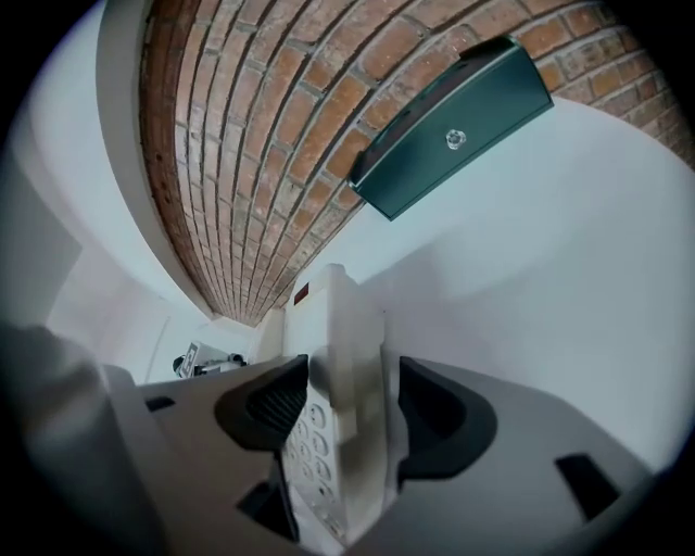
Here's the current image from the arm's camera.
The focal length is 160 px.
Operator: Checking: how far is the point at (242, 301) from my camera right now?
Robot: 122.3 centimetres.
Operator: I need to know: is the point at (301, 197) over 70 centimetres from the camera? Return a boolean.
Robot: False
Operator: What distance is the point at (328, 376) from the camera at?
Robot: 8.3 centimetres.
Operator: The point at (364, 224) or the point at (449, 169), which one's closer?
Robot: The point at (449, 169).
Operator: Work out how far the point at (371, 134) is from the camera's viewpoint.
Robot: 23.3 centimetres.
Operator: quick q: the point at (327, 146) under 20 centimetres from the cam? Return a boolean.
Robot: False
